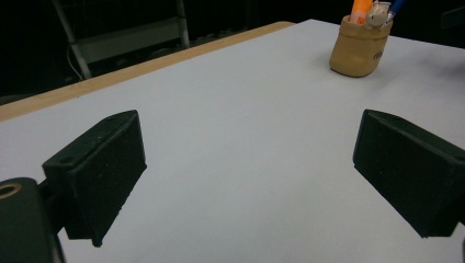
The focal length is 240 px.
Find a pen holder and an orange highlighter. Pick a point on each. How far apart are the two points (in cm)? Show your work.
Pen holder: pixel (361, 42), depth ≈ 34.9 cm
Orange highlighter: pixel (358, 11), depth ≈ 37.3 cm
Offset across the image ≈ 5.9 cm
Depth offset = 37.3 − 34.9 = 2.4 cm
Distance = √(offset across the image² + depth offset²) = √(5.9² + 2.4²) = 6.4 cm
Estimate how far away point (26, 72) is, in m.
1.450
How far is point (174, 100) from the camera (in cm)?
34.0
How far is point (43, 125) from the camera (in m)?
0.298
